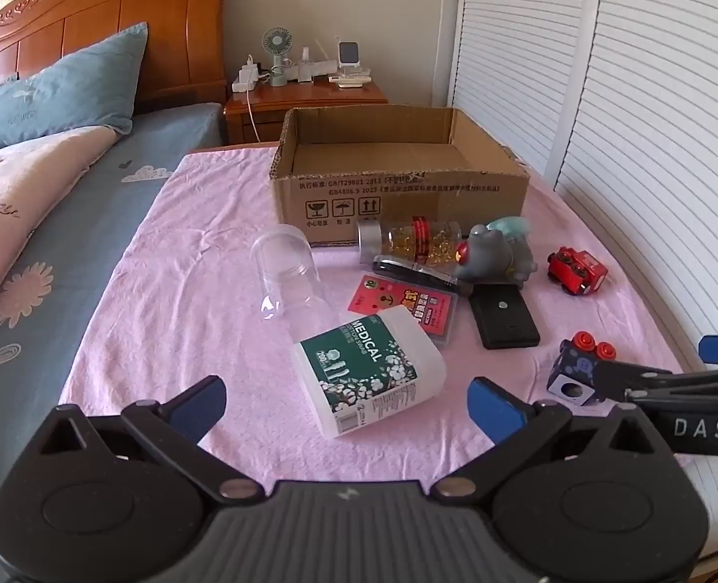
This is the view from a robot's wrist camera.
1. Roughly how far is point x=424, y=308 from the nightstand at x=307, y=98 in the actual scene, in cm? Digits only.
88.2
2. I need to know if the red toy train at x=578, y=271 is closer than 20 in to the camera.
Yes.
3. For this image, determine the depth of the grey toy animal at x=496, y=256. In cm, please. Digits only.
29.4
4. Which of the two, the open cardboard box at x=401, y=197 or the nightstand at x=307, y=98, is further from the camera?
nightstand
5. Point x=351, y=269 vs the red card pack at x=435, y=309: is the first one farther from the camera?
Yes.
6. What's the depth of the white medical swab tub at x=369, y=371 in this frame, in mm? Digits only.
211
